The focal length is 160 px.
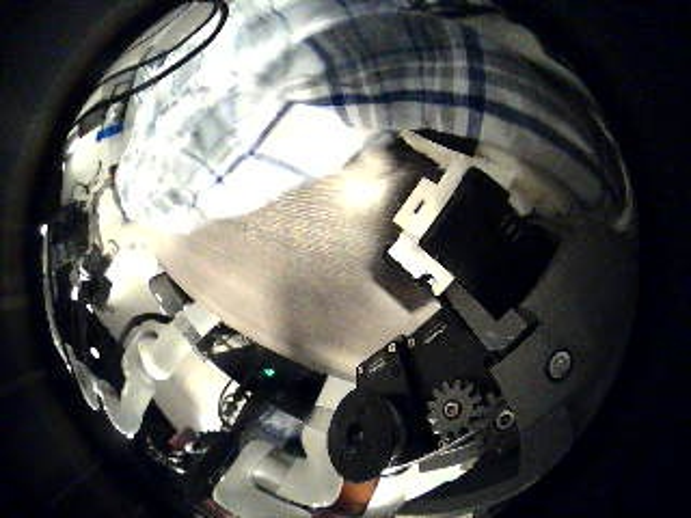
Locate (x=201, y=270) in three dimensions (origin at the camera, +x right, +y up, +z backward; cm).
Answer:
(-20.5, -2.4, -19.5)

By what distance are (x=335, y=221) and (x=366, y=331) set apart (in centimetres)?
9.6

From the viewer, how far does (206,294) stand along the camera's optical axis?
0.776 feet

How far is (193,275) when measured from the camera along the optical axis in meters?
0.222

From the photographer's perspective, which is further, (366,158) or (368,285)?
(368,285)

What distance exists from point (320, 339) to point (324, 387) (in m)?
0.194

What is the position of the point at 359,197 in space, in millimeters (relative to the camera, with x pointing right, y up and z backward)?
(10, 30, -81)

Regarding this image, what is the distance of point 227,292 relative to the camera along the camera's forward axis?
0.190 meters

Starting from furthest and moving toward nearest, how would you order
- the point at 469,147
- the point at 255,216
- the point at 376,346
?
the point at 376,346 > the point at 255,216 > the point at 469,147

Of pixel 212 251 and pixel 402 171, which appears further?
pixel 212 251

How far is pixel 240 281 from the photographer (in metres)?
0.161

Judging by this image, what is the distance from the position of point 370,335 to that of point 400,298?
0.052 metres

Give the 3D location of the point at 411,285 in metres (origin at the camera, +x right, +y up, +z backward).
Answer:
(0.044, -0.019, -0.096)

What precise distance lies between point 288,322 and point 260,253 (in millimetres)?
86

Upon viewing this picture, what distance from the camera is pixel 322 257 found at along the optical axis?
0.353ft

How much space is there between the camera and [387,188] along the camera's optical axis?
74 millimetres

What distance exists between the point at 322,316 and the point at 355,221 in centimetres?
9.2

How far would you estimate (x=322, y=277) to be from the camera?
0.116 meters

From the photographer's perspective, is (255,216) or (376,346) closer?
(255,216)

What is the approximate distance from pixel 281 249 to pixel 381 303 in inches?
3.21

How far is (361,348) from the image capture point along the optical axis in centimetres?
14.6

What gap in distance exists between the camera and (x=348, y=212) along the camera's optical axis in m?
0.087

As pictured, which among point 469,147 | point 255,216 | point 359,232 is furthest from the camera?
point 255,216
